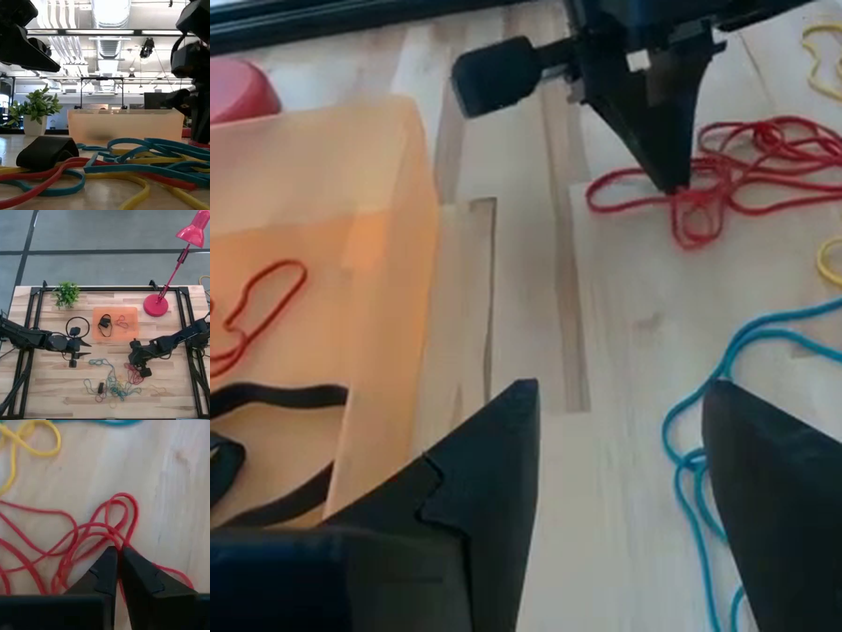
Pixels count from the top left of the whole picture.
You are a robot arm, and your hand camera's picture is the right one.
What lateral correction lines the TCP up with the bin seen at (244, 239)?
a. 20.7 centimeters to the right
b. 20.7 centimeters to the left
b. 20.7 centimeters to the left
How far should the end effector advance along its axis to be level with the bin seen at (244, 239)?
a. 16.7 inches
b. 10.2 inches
b. 10.2 inches
